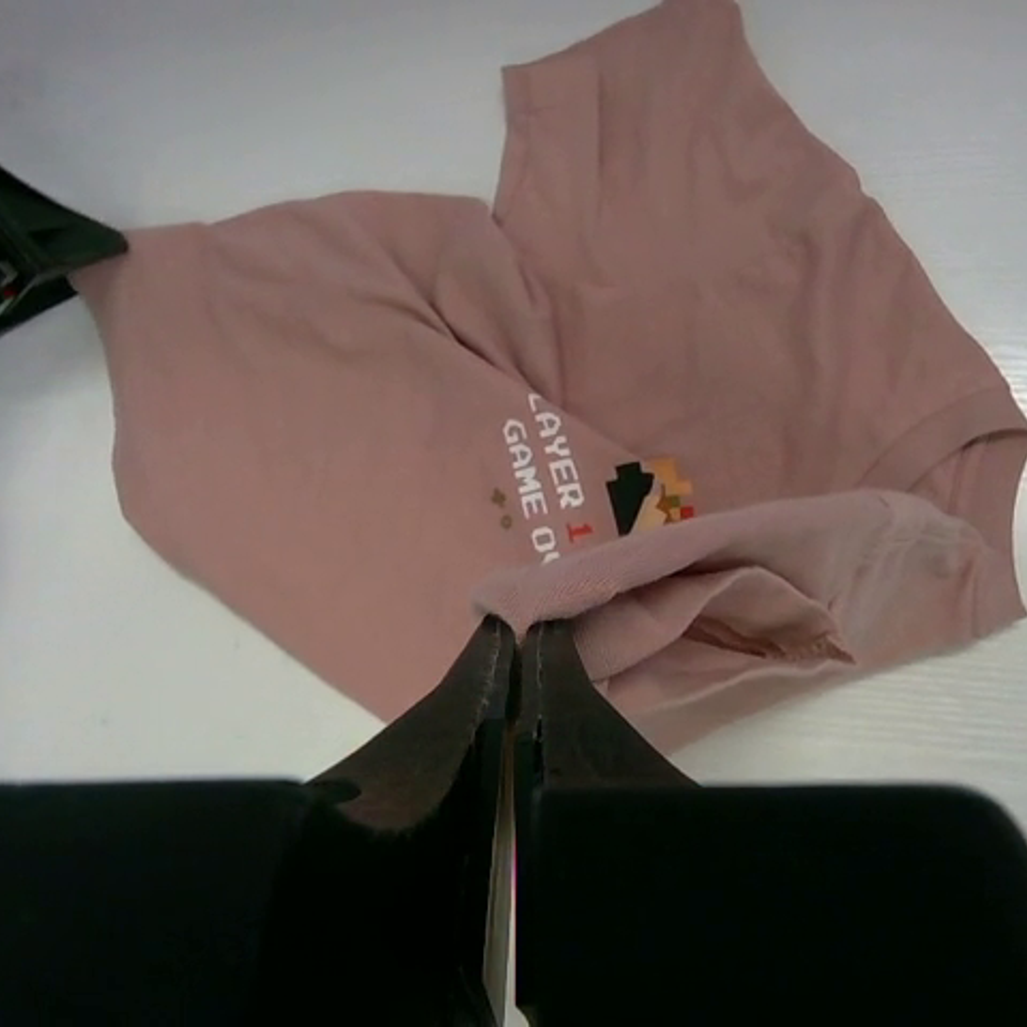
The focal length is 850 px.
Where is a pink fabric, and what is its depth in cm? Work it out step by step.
Pixel: (392, 405)
Endpoints: (208, 588), (923, 273)
Size in pixels = sqrt((923 - 208)^2 + (588 - 273)^2) = 781 px
Real size ≈ 44.4 cm
Distance from the camera = focal length * real size / size in pixels = 850 * 44.4 / 781 = 48.3 cm
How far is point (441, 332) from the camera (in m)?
0.497
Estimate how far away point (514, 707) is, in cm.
10.7
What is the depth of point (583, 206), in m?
0.487
